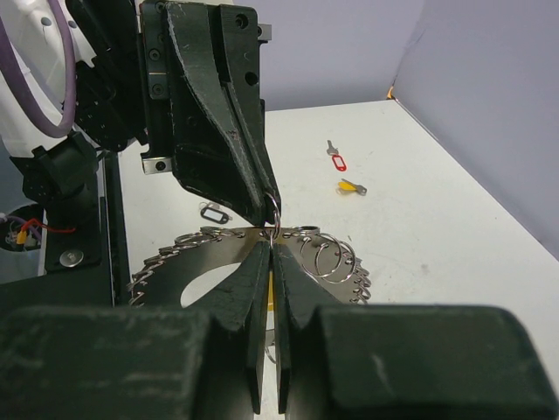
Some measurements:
1. Say which is more distant from the camera: the spot at pixel [325, 59] or the spot at pixel [273, 196].
spot at pixel [325, 59]
2. Say which is more distant from the camera: the spot at pixel [507, 216] or the spot at pixel [518, 275].
spot at pixel [507, 216]
3. Say which is more distant from the camera: the spot at pixel [305, 185] or the spot at pixel [15, 223].
spot at pixel [305, 185]
4. Please report the distance between the lens and the spot at pixel [417, 242]. (in mm) No need to be exact. Number only.
590
5. How far apart, point to point, are the spot at pixel [15, 223] and the spot at pixel [518, 275], in mm? No need to be exact. Number only.
801
